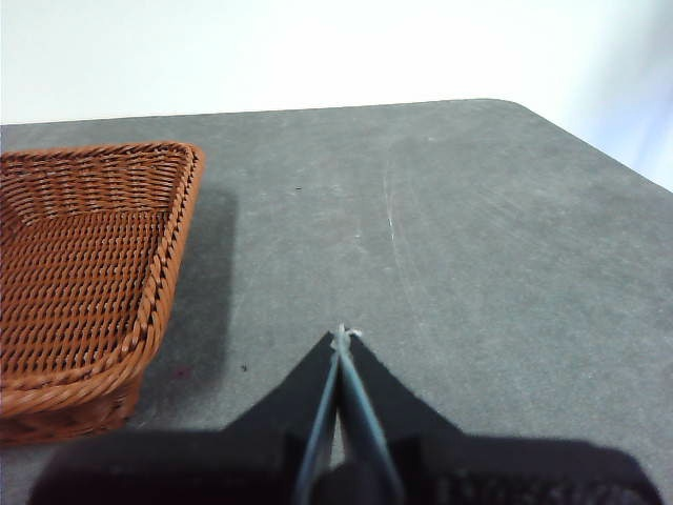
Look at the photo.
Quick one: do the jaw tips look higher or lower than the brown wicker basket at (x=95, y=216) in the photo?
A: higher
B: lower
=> B
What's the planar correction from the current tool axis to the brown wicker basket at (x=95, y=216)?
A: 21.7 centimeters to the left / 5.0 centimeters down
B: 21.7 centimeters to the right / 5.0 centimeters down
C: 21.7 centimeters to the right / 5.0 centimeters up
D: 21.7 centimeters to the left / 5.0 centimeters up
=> A
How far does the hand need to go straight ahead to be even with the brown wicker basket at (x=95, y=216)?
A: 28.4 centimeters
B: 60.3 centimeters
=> A
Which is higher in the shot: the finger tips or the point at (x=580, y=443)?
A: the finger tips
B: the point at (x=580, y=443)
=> A
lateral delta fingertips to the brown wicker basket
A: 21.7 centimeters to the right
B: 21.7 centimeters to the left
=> B
